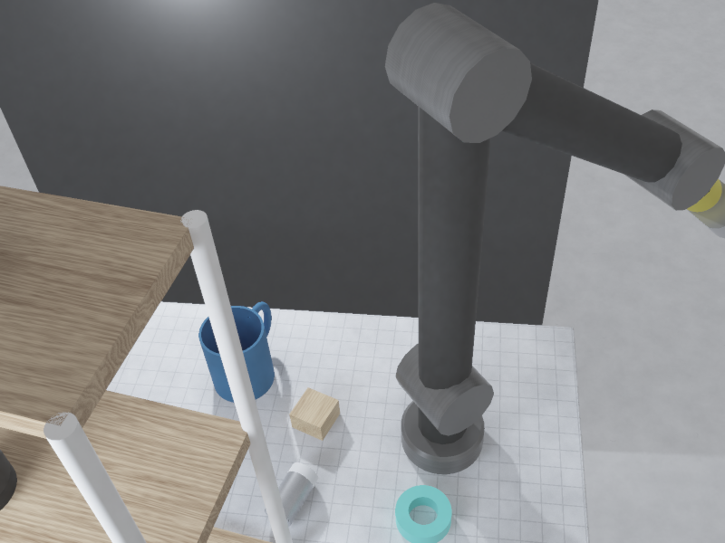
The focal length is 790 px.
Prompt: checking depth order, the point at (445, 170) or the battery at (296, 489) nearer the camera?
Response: The point at (445, 170) sits closer.

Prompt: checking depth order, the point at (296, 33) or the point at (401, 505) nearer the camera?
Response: The point at (401, 505) sits closer.

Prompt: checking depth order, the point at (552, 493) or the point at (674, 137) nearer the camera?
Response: The point at (674, 137) sits closer.

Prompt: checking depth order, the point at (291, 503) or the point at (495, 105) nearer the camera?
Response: The point at (495, 105) sits closer.

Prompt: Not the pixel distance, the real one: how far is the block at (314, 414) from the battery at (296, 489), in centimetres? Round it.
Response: ~10 cm

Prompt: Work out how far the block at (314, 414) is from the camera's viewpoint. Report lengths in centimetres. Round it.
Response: 93 cm from the camera.

